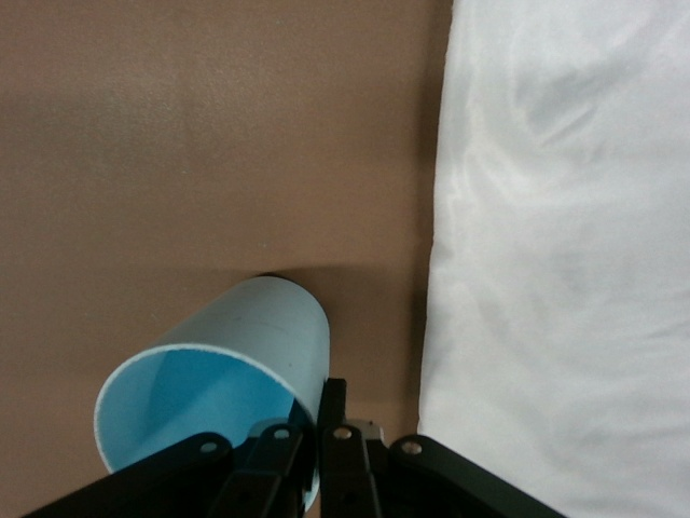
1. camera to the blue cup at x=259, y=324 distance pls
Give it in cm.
Approx. 14.7 cm
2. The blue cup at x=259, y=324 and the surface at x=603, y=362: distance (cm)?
Approx. 16.5 cm
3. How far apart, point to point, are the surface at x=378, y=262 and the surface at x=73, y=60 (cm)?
Approx. 15.8 cm
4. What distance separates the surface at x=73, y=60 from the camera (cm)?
Approx. 17.6 cm
